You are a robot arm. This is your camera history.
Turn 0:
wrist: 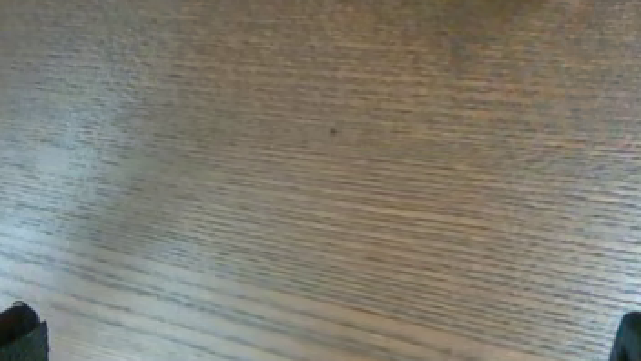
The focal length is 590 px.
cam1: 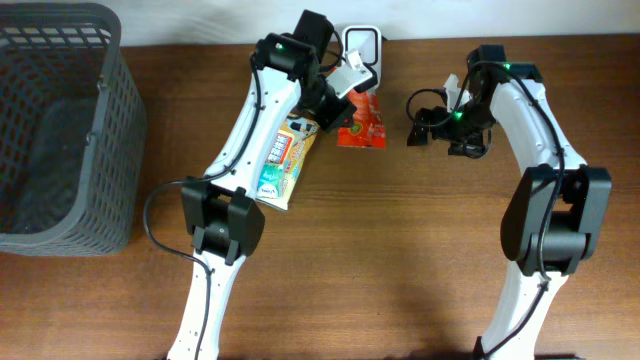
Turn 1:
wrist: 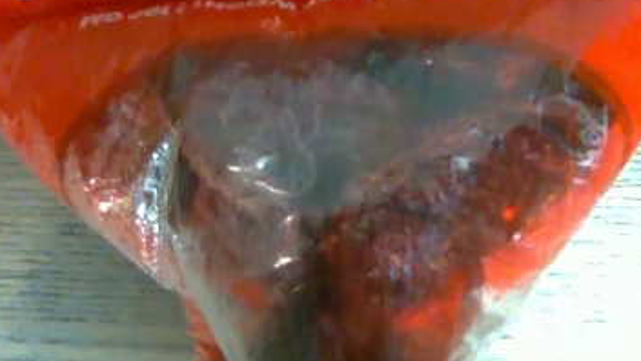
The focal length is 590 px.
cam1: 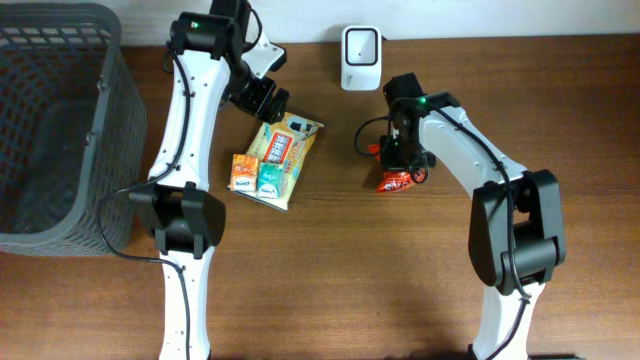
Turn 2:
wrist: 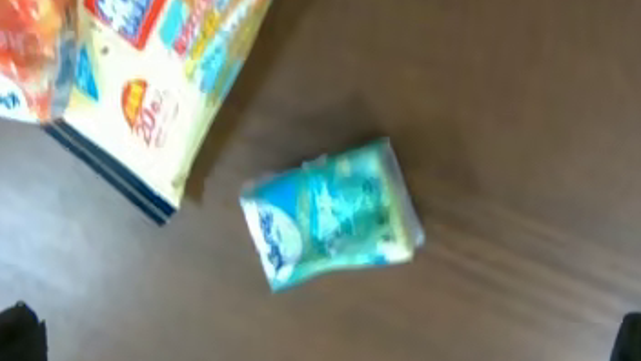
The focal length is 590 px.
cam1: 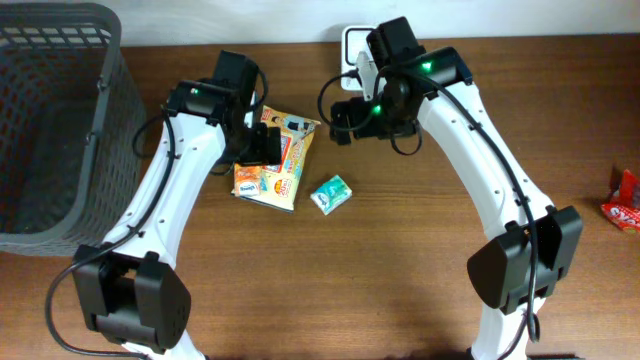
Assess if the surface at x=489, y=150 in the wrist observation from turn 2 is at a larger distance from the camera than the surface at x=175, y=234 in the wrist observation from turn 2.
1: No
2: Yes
1
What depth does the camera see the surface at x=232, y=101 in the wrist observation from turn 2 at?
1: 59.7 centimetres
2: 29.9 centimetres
2
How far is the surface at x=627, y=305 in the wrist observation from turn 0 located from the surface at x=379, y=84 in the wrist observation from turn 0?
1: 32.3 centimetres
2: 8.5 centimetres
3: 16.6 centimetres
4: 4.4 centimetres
2
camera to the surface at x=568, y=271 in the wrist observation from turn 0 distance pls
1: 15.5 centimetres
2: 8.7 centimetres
1
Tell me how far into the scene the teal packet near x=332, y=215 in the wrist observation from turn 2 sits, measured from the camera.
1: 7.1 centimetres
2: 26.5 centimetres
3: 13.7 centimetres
2
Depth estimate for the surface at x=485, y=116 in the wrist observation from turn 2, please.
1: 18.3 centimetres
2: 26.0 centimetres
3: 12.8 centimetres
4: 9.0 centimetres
2
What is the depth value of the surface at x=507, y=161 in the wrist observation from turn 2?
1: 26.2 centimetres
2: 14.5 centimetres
1
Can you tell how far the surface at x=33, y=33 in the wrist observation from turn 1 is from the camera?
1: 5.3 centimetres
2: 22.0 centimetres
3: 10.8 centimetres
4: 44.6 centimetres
3
